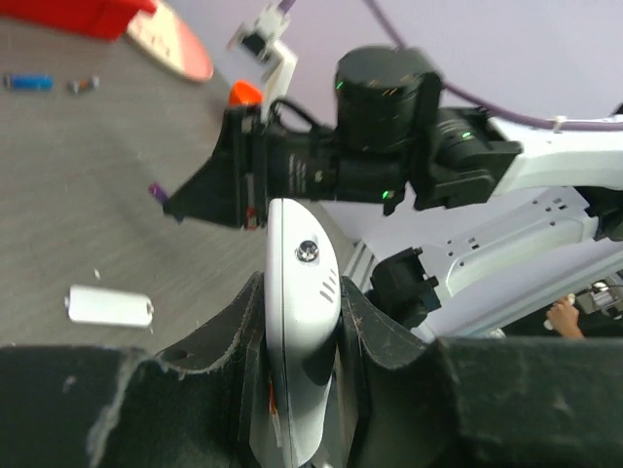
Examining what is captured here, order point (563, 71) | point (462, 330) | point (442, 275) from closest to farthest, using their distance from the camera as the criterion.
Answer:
point (442, 275) → point (563, 71) → point (462, 330)

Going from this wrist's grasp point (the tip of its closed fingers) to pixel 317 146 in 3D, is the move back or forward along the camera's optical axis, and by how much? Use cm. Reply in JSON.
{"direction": "forward", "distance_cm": 14.9}

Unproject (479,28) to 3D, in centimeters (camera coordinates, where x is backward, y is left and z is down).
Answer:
(-64.9, -28.7, -35.5)

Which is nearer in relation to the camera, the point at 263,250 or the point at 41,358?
the point at 41,358

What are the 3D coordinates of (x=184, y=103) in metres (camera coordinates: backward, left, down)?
(-0.567, 0.191, -0.197)

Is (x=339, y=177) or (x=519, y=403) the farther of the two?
(x=339, y=177)

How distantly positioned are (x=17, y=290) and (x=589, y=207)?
0.53 metres

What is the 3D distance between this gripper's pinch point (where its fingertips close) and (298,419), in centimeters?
5.7

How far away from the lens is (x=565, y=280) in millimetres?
711

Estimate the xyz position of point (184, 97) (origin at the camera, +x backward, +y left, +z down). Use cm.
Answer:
(-57.7, 19.4, -20.9)

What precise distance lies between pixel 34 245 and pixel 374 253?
658 mm

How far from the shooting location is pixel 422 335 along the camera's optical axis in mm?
782

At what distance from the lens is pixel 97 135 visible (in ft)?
1.28

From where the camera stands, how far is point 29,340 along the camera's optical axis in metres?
0.24

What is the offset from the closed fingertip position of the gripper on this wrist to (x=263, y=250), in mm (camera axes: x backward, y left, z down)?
(-361, 62, 0)

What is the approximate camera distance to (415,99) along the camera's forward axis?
0.25m

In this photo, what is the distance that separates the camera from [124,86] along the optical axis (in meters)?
0.47

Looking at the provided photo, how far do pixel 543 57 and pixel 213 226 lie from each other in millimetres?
613

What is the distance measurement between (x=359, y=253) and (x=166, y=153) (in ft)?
1.44

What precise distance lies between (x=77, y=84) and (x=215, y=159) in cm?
21.0

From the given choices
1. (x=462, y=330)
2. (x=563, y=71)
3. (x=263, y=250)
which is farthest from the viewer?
(x=462, y=330)

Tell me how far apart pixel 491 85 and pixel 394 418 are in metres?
0.75

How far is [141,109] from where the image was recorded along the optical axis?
474 mm

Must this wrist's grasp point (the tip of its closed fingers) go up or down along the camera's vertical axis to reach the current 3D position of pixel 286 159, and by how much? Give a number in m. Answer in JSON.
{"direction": "up", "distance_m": 0.078}

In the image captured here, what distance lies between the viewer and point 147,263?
34.6 cm

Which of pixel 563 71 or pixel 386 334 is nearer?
pixel 386 334

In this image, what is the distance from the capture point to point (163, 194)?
1.170 ft
